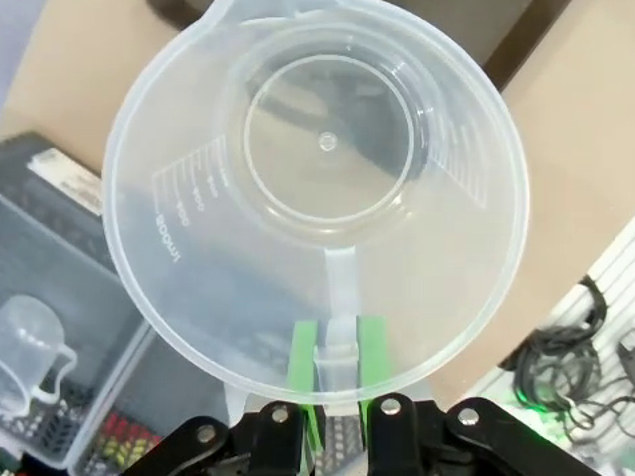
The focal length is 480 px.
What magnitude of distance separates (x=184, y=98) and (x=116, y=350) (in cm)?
47.0

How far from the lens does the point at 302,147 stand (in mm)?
193

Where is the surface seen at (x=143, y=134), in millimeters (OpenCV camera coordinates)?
(-42, -25, 109)

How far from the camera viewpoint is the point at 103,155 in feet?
1.40

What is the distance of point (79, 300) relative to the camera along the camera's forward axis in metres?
0.49

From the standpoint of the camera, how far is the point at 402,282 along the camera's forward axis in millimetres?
150

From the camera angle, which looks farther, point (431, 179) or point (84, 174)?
point (84, 174)

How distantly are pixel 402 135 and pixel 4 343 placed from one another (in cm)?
44.8

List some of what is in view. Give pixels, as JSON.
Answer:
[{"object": "clear measuring jug", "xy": [315, 152]}]

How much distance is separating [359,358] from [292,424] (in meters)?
0.03

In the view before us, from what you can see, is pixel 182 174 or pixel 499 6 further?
pixel 499 6

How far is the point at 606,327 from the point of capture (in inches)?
26.16

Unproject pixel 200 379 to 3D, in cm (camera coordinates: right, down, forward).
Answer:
(-13.5, 16.5, 53.8)

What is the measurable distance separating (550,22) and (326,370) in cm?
34.6

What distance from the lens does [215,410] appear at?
1.821 feet

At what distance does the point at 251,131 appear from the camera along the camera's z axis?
0.19 meters

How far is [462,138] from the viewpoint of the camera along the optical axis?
134 millimetres

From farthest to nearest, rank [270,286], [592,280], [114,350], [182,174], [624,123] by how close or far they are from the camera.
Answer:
[592,280], [114,350], [624,123], [270,286], [182,174]
